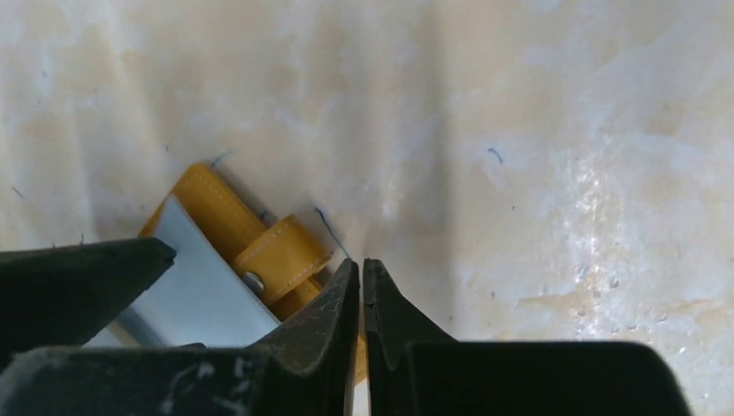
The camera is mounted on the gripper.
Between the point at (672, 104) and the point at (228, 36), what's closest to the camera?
the point at (672, 104)
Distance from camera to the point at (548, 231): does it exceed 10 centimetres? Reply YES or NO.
YES
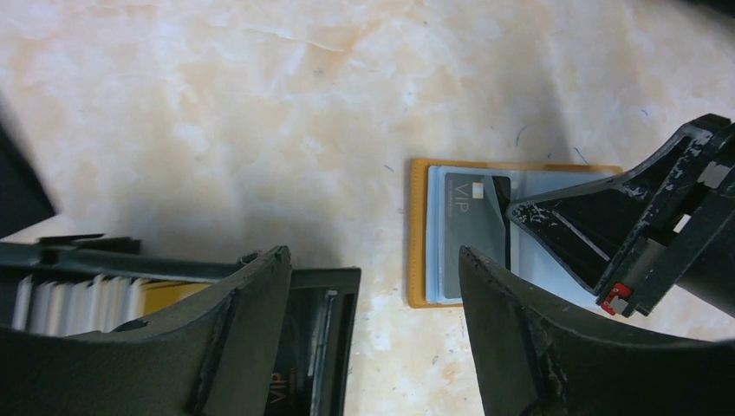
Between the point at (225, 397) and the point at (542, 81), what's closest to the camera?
the point at (225, 397)
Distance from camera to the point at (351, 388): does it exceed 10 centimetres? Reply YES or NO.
YES
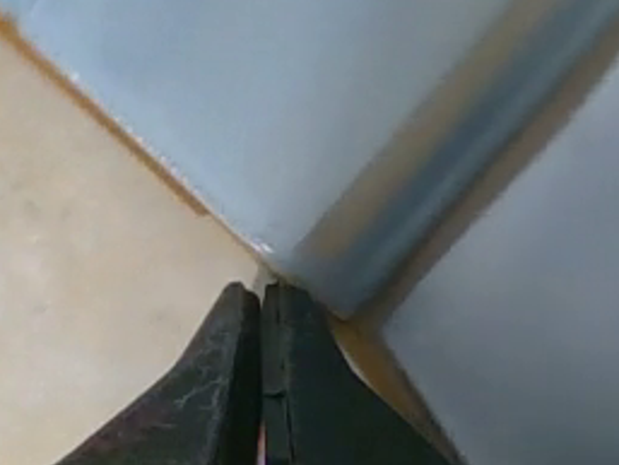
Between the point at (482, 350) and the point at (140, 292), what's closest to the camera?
the point at (482, 350)
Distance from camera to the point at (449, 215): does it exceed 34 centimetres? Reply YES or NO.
NO
